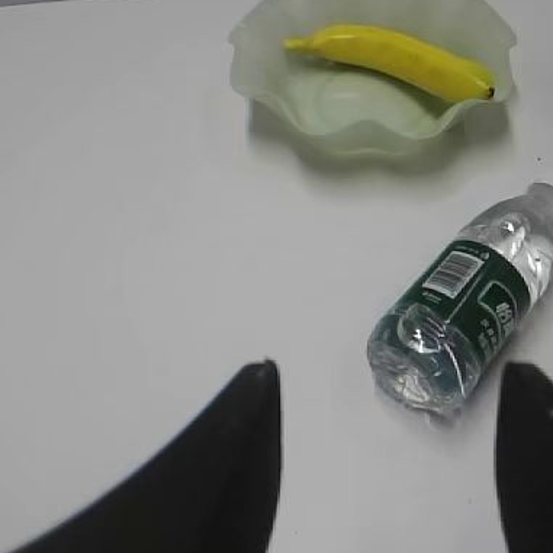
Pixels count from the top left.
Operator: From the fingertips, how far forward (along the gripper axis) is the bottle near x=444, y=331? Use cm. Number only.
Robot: 21.1
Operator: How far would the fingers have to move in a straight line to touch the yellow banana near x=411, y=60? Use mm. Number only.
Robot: 450
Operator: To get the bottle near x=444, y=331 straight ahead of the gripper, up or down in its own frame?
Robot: down
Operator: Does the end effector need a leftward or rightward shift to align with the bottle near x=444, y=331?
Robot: right
